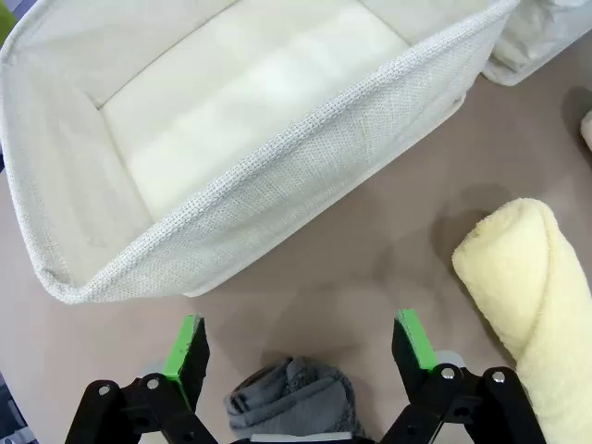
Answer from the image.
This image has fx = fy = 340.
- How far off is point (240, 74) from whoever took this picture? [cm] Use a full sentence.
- The picture puts point (240, 74) at a depth of 26.3 cm.
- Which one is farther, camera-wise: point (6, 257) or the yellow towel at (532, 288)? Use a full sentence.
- Out of point (6, 257) and the yellow towel at (532, 288), the one further from the camera is point (6, 257).
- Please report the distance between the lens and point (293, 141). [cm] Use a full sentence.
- The picture puts point (293, 141) at a depth of 11.0 cm.
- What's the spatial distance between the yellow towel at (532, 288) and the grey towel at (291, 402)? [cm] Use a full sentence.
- A string stretched from the yellow towel at (532, 288) to the grey towel at (291, 402) would measure 15.1 cm.
